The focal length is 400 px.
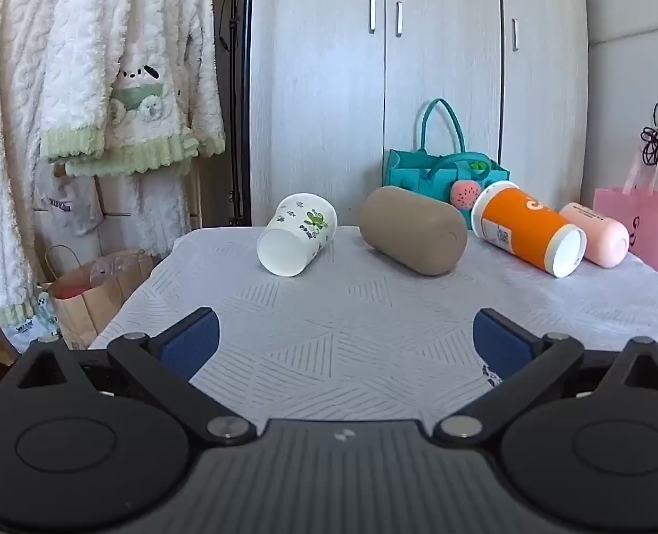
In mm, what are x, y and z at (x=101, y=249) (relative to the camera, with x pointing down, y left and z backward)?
(-40, 779, -1204)

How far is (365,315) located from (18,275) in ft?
2.474

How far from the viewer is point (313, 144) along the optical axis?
0.983m

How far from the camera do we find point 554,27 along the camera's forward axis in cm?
89.9

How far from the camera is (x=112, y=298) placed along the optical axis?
875 mm

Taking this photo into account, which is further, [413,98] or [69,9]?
[413,98]

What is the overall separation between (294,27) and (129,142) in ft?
1.715

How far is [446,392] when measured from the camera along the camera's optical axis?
23.0cm

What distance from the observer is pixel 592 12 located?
88.4 cm

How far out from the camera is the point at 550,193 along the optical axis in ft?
3.623

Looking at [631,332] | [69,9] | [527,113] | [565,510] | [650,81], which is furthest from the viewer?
[527,113]

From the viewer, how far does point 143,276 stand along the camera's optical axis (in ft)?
3.245

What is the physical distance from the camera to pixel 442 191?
33.49 inches

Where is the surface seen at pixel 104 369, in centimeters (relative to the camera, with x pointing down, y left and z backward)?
(2.7, 5.6, -8.6)

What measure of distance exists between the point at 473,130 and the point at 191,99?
2.484ft

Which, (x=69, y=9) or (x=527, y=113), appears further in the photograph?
(x=527, y=113)

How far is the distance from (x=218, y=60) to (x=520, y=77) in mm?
922

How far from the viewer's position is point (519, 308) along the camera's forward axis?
0.325 metres

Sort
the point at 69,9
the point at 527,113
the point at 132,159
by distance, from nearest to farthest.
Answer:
the point at 69,9, the point at 132,159, the point at 527,113

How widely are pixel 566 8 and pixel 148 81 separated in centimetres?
119.9

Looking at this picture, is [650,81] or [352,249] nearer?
[352,249]

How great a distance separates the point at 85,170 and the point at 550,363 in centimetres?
75.0

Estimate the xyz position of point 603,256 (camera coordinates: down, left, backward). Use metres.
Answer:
(-0.003, -0.331, -0.397)
